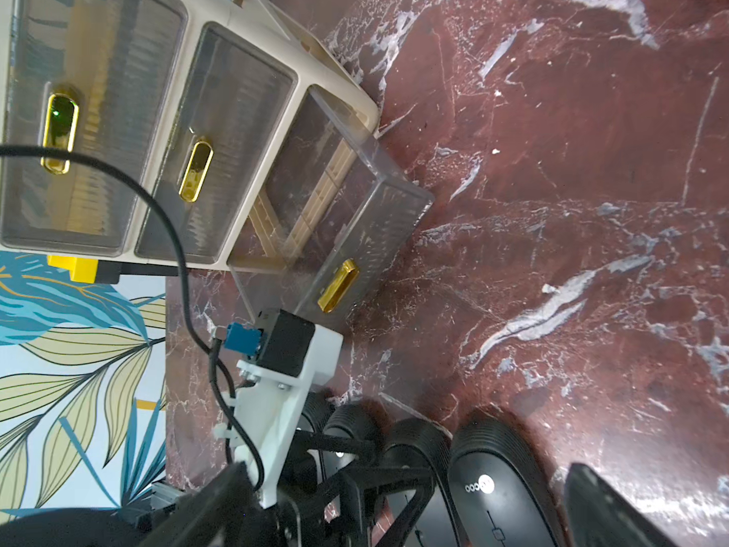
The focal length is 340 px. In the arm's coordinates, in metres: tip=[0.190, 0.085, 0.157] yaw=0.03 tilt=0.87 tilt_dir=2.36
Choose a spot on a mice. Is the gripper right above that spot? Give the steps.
Mice: pixel (417, 444)
Where the gripper would land: (558, 399)
Gap right in the image ~ -0.092 m
Gap up in the image ~ -0.038 m
Image right, in the arm's axes = (cos(yaw), sin(yaw)) = (cos(0.03), sin(0.03)) = (1.000, 0.030)
Image up, in the arm's axes = (-sin(yaw), cos(yaw)) = (-0.030, 1.000)
Move = gap right * image right + gap up * image up = -0.092 * (1.000, 0.030) + (-0.038) * (-0.030, 1.000) = (-0.091, -0.041) m
New position = tip + move = (0.190, 0.085) + (-0.091, -0.041) = (0.099, 0.044) m
Length of the move = sqrt((-0.091)**2 + (-0.041)**2) = 0.100 m
Lined up (within 0.02 m)? 0.100 >= 0.02, so no
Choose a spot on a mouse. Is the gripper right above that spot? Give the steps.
Mouse: pixel (497, 479)
Where the gripper would land: (558, 399)
Gap right in the image ~ -0.029 m
Gap up in the image ~ -0.044 m
Image right, in the arm's axes = (cos(yaw), sin(yaw)) = (cos(0.03), sin(0.03)) = (1.000, 0.030)
Image up, in the arm's axes = (-sin(yaw), cos(yaw)) = (-0.030, 1.000)
Move = gap right * image right + gap up * image up = -0.029 * (1.000, 0.030) + (-0.044) * (-0.030, 1.000) = (-0.028, -0.045) m
New position = tip + move = (0.190, 0.085) + (-0.028, -0.045) = (0.162, 0.040) m
Length of the move = sqrt((-0.028)**2 + (-0.045)**2) = 0.053 m
Lined up (within 0.02 m)? 0.053 >= 0.02, so no
